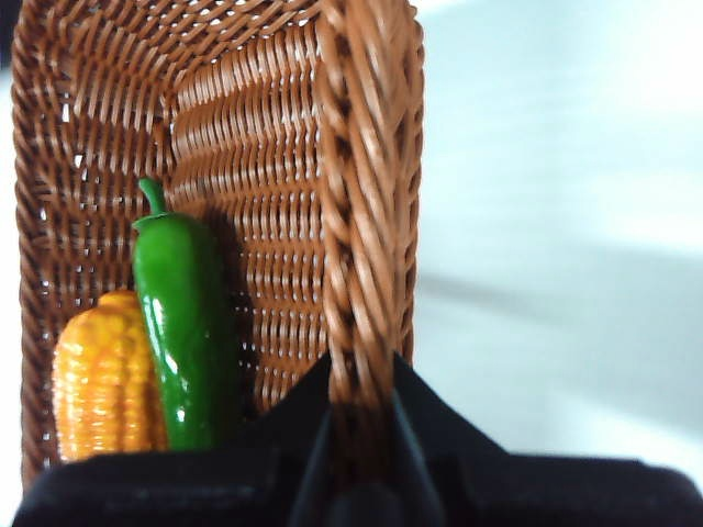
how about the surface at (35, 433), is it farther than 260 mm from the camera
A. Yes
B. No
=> B
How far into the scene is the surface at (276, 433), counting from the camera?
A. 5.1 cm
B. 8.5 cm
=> B
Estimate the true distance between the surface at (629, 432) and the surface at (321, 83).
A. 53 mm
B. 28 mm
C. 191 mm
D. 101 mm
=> C
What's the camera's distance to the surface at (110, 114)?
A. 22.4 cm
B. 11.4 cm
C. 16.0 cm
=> A
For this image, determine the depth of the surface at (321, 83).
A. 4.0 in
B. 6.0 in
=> A
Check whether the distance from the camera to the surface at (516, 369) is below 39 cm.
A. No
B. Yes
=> B
